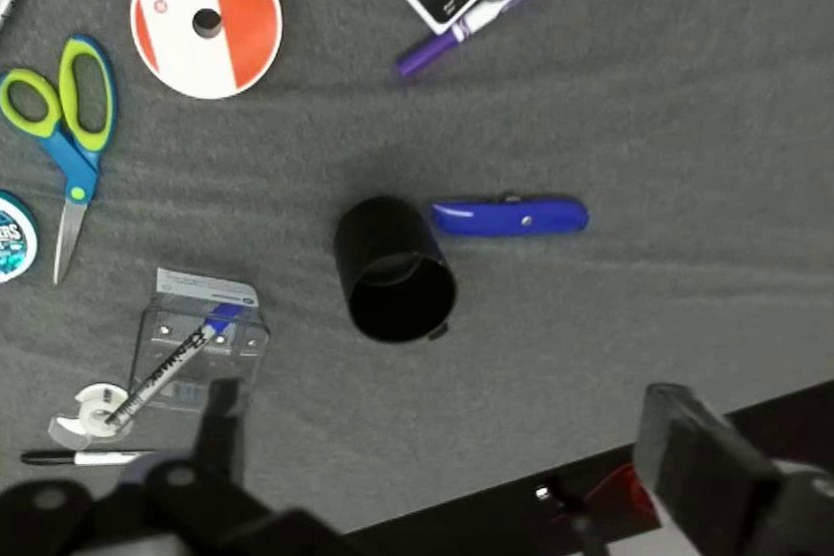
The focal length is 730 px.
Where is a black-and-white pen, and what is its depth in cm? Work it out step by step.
Location: (59, 457)
Opposite edges: (20, 457), (137, 457)
Size in pixels = 137 - 20 = 117 px
Real size ≈ 11.3 cm
Depth = focal length × real size / size in pixels = 730 × 11.3 / 117 = 70.5 cm
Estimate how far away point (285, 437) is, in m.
0.765
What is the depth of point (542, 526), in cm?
145.6
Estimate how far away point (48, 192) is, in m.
0.570
